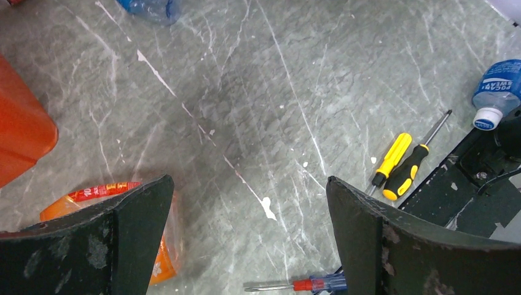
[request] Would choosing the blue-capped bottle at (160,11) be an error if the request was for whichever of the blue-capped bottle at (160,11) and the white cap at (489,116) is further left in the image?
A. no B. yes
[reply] A.
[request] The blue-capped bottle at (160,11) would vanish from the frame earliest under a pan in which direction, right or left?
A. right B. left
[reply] A.
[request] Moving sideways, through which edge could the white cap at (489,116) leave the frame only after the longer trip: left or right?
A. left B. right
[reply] A.
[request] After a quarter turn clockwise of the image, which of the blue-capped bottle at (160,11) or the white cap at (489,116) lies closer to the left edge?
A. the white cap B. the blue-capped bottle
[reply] A.
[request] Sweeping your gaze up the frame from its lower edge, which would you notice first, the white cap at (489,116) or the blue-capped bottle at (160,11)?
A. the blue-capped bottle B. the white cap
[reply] B.
